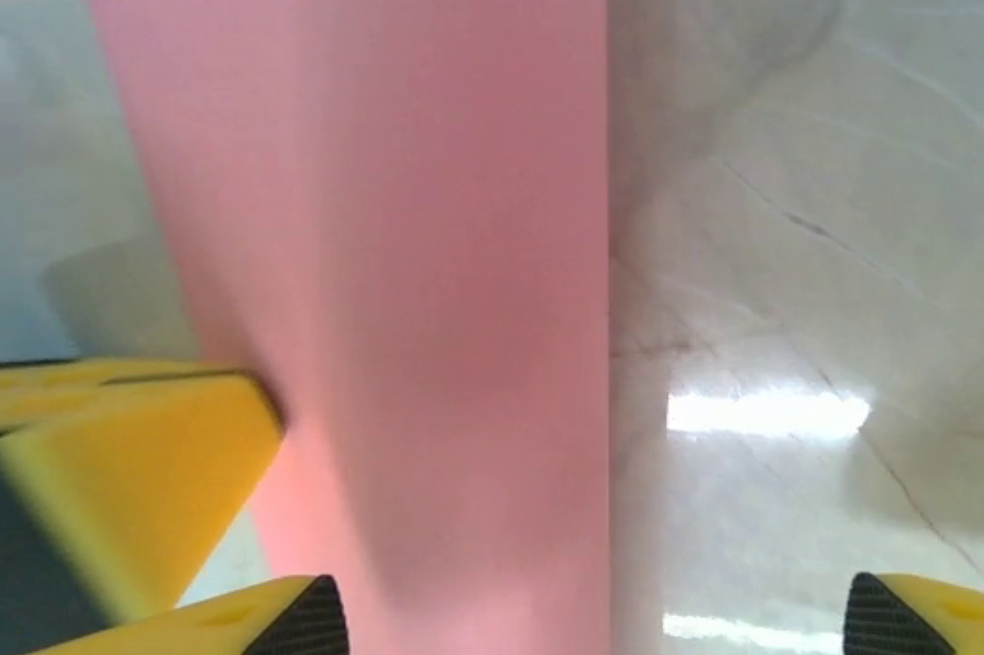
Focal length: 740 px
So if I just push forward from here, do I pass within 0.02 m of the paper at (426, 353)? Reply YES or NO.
NO
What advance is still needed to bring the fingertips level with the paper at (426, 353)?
about 0.030 m
